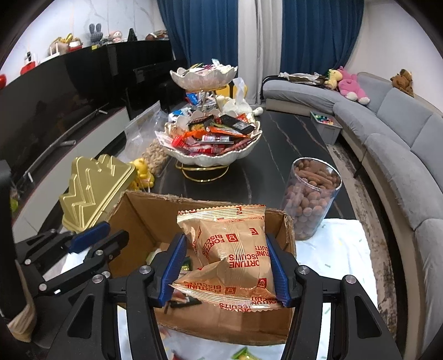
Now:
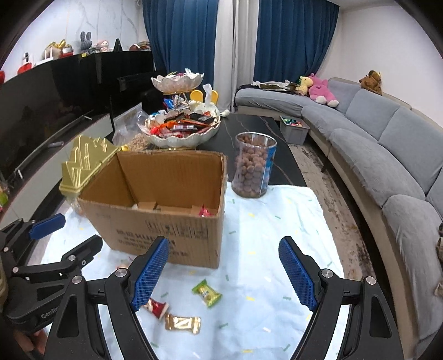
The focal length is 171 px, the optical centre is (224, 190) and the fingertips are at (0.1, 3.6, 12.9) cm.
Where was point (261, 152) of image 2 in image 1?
[325, 194]
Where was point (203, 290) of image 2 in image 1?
[243, 357]
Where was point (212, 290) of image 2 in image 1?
[253, 357]
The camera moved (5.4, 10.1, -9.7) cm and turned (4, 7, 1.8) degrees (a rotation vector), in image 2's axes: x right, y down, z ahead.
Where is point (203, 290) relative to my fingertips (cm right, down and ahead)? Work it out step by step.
In image 1: (243, 357)
Lens distortion: too large to triangulate
Depth ~ 24.3 cm
Right of the camera ~ -3.4 cm
Down from the camera ~ 16.3 cm
From the fingertips = (right, down, depth) - fingertips = (-3.4, 16.3, 24.3) - (0.1, 3.6, 12.9) = (-3.5, 12.7, 11.4) cm
If I closed now, would that point be between the fingertips? no
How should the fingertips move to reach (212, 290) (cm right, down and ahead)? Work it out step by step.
In image 1: (253, 357)
Lens distortion: too large to triangulate
Depth ~ 24.7 cm
Right of the camera ~ -2.0 cm
Down from the camera ~ 16.4 cm
From the fingertips = (right, down, depth) - fingertips = (-2.0, 16.4, 24.7) - (0.1, 3.6, 12.9) = (-2.1, 12.8, 11.8) cm
If I closed now, would that point be between the fingertips? no
